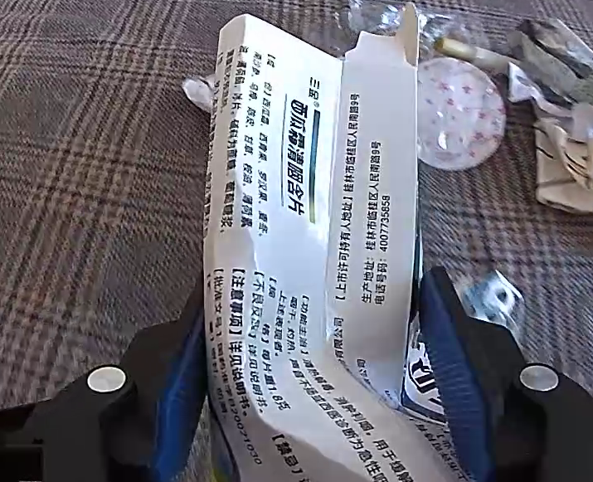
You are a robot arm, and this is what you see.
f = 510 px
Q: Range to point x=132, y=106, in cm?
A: It's 30.1 centimeters away.
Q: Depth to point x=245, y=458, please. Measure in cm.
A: Roughly 8.6 centimeters from the viewpoint.
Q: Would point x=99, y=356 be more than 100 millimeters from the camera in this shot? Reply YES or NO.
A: YES
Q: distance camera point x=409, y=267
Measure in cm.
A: Around 11.8 centimeters.
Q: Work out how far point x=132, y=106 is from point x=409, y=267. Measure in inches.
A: I get 9.5 inches.
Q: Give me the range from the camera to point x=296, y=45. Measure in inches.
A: Close to 5.0 inches.
